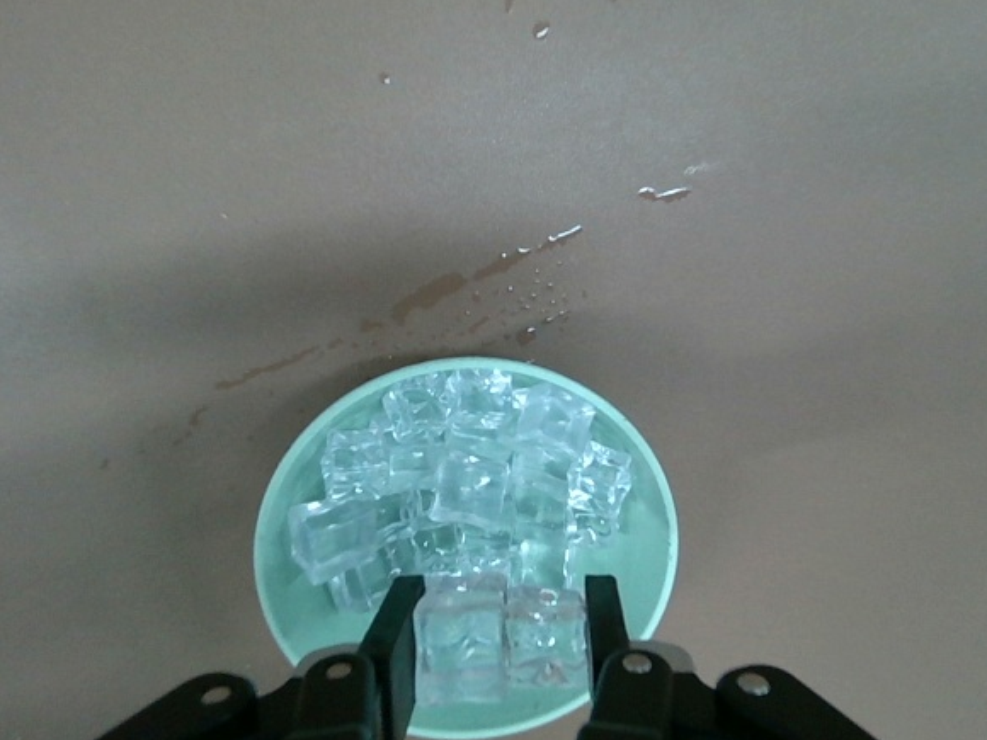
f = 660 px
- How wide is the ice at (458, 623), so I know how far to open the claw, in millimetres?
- 19 mm
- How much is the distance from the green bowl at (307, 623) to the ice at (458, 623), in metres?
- 0.102 m
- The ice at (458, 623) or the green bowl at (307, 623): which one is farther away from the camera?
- the green bowl
